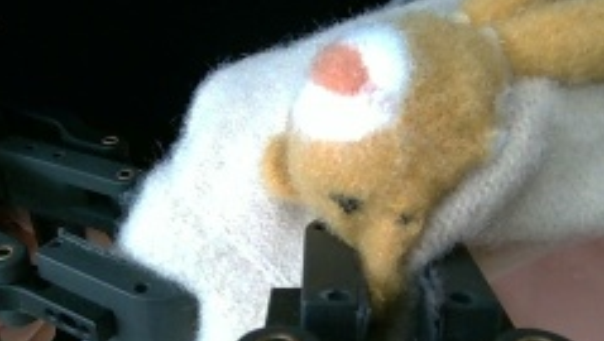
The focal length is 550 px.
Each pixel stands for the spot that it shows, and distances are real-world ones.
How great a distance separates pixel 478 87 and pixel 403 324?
0.042 m

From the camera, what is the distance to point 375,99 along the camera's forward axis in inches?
3.63

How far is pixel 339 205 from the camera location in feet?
0.316

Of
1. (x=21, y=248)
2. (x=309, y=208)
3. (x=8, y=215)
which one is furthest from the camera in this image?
(x=8, y=215)

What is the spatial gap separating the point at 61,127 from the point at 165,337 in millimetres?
98

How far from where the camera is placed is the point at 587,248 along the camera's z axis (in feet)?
0.724

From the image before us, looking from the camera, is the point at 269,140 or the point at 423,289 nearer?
the point at 423,289

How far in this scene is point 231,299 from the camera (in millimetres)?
121

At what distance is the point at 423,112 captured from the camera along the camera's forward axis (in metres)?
0.090

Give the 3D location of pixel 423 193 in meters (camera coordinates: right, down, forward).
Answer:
(0.020, 0.004, 0.092)

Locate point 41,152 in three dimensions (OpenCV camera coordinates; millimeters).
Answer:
(-81, -5, 174)

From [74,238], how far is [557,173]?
4.31 inches

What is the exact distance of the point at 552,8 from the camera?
99 mm

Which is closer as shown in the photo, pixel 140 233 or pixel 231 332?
pixel 231 332

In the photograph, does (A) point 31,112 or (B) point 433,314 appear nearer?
(B) point 433,314

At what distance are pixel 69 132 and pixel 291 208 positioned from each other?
10.0 centimetres

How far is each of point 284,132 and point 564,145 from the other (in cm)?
5.3

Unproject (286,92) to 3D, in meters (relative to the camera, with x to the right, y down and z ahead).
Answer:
(-0.003, -0.017, 0.122)

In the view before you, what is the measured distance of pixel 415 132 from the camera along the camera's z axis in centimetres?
9.1

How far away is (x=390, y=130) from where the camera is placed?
91mm

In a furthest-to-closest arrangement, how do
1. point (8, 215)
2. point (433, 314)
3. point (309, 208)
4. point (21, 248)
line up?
point (8, 215)
point (21, 248)
point (309, 208)
point (433, 314)

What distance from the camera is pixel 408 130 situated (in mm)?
91
